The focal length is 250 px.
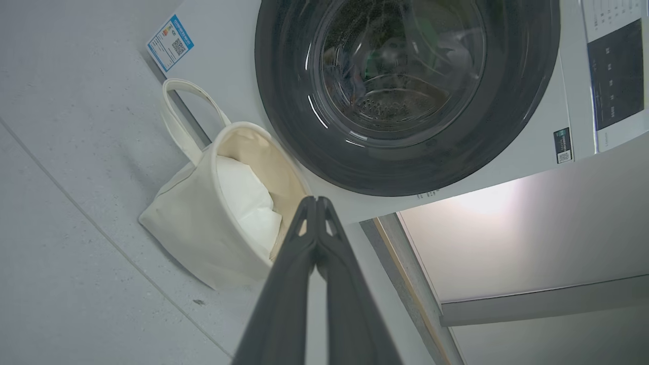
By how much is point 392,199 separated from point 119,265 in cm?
53.6

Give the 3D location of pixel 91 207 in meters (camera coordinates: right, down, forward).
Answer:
(-0.387, 0.048, 0.401)

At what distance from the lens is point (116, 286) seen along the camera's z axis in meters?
0.396

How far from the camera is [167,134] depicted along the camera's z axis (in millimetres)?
560

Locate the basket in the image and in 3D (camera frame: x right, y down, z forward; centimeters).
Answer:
(187, 222), at (-22.1, 7.3, 40.4)

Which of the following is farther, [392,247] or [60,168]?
[392,247]

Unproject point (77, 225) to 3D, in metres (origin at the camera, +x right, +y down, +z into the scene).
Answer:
(-0.388, 0.075, 0.377)

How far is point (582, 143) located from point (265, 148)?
59.4 cm

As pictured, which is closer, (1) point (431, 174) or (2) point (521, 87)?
(2) point (521, 87)

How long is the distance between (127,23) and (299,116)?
1.626 feet

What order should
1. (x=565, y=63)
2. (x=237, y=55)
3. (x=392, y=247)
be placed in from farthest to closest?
(x=392, y=247) → (x=237, y=55) → (x=565, y=63)

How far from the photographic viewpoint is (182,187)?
1.317 feet

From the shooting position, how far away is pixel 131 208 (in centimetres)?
45.3

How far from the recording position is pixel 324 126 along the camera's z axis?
0.512m

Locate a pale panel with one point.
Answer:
[507, 244]

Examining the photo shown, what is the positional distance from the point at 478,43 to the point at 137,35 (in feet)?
2.434

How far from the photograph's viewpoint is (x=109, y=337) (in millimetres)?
365

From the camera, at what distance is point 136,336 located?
39.5 centimetres

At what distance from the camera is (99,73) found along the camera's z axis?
0.481 meters
